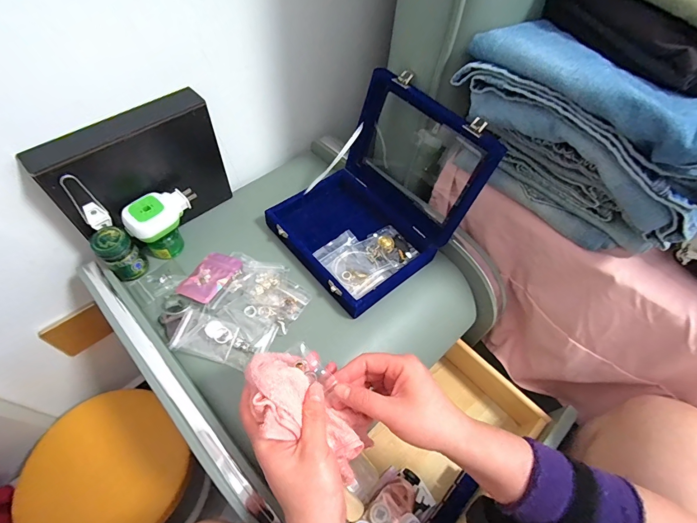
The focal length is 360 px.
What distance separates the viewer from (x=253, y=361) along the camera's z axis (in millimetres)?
309

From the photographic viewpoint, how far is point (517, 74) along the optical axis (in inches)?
14.57

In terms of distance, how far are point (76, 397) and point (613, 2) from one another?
95.9 centimetres

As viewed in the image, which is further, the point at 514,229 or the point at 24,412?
the point at 24,412

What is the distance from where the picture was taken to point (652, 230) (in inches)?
14.89

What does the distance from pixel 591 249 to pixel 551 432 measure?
0.880ft

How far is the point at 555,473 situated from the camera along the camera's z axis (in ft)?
0.97

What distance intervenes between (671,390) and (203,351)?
0.59 meters

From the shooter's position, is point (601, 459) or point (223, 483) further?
point (601, 459)

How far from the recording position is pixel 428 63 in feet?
1.45

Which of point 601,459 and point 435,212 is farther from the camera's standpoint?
point 435,212

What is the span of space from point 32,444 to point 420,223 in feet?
2.49

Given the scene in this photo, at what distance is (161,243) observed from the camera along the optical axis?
0.47 meters

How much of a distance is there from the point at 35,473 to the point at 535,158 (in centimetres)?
88.1

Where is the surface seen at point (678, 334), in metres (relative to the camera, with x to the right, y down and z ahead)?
(0.374, 0.084, 0.419)

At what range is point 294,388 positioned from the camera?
12.43 inches

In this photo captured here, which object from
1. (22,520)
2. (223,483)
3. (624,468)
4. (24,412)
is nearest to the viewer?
(223,483)

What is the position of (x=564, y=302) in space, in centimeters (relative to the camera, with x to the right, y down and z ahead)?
(28.9, 5.6, 49.2)

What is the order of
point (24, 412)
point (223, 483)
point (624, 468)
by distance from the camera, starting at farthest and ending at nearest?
point (24, 412) > point (624, 468) > point (223, 483)

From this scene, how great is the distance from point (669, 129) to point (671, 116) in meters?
0.01

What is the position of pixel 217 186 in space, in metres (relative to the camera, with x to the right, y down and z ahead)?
(-0.196, -0.111, 0.533)

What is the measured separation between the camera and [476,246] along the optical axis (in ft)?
1.74

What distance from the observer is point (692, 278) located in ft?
1.40
